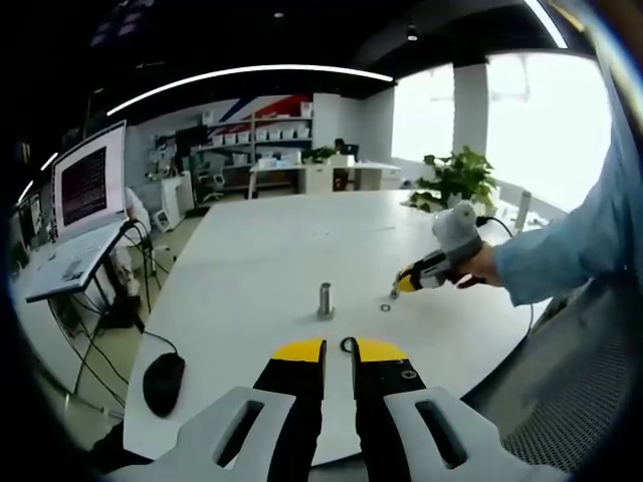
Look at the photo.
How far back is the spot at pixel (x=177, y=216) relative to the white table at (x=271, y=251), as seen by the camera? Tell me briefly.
Just about 2.28 m.

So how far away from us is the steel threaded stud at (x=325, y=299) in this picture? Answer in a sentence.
The camera is 0.35 m from the steel threaded stud at (x=325, y=299).

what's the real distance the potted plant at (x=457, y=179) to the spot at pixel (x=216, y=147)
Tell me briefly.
Straight line: 5.21 m.

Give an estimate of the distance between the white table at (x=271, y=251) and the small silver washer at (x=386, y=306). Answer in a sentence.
I get 0.35 m.

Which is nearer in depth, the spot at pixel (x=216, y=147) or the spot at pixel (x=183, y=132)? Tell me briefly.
The spot at pixel (x=183, y=132).

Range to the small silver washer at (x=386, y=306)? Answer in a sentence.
It's roughly 0.39 m from the lens.

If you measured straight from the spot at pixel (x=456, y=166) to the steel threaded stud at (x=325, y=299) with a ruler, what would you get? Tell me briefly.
Straight line: 0.94 m.

